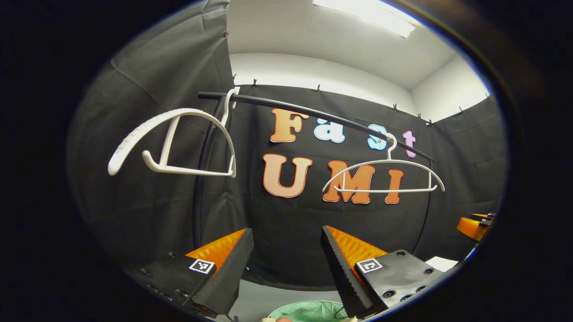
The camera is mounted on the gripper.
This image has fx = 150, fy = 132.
The range from the camera to the surface at <305, 246> is 85.5 cm.
The range from the camera to the surface at <372, 259> is 6.0 cm.
The range from the camera to the surface at <231, 125> is 103.3 cm.
The range from the camera to the surface at <312, 95> is 110.0 cm.
